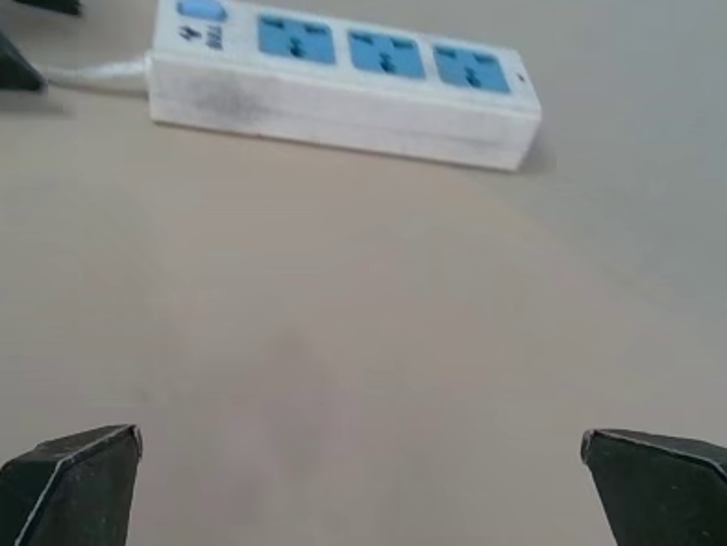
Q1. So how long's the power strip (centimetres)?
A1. roughly 17.4 centimeters

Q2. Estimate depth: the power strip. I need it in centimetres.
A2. roughly 30.5 centimeters

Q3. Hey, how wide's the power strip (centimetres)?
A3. roughly 5.8 centimeters

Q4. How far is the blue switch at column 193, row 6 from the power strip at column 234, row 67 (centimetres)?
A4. roughly 3.6 centimeters

